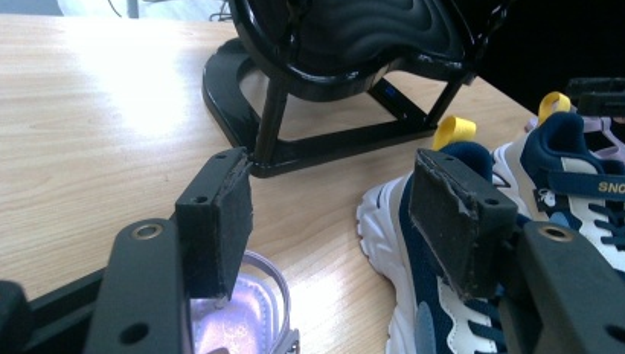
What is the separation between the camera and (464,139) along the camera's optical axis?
23.2cm

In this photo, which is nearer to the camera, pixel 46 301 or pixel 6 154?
pixel 46 301

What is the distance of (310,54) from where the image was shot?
24.2 centimetres

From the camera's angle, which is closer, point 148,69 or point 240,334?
point 240,334

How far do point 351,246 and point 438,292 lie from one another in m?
0.091

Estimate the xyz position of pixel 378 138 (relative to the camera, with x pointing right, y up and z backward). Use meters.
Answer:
(0.074, 0.043, -0.370)

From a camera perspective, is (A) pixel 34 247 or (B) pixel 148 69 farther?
(B) pixel 148 69

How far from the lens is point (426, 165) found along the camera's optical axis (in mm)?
102

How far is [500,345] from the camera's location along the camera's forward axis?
0.168 metres

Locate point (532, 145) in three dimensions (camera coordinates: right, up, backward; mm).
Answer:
(218, 31, -326)

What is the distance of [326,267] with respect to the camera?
0.811 feet

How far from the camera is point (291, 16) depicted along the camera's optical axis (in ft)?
0.673

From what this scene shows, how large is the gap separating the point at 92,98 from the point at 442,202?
1.077 feet

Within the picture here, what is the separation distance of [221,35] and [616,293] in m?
0.493

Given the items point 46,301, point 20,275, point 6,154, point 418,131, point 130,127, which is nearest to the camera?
point 46,301

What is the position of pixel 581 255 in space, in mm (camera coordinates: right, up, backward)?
(52, -15, -63)

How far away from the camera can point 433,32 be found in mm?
349

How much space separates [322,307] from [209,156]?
0.161m

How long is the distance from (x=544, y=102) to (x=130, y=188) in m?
0.401

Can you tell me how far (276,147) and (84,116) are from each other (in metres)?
0.168

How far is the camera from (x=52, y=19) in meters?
0.373

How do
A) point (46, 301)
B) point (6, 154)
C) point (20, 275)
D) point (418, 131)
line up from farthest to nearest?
1. point (418, 131)
2. point (6, 154)
3. point (20, 275)
4. point (46, 301)

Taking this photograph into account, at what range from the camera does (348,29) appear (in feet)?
0.926
